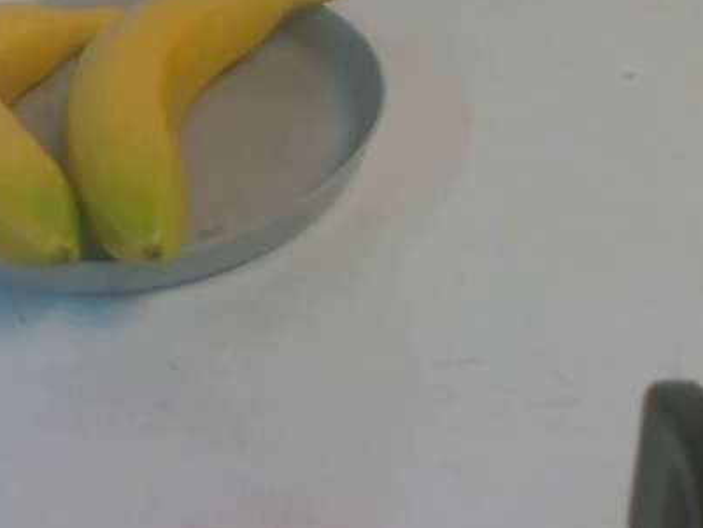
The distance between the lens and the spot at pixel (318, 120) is 39.5 cm.
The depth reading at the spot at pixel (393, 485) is 27.9 cm.
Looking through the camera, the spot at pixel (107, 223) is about 30.6 cm away.
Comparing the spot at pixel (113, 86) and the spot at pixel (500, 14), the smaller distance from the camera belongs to the spot at pixel (113, 86).
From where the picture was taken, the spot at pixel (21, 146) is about 31.6 cm away.
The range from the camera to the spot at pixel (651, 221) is 35.6 cm.
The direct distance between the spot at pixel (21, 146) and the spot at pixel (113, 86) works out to 3.6 cm.
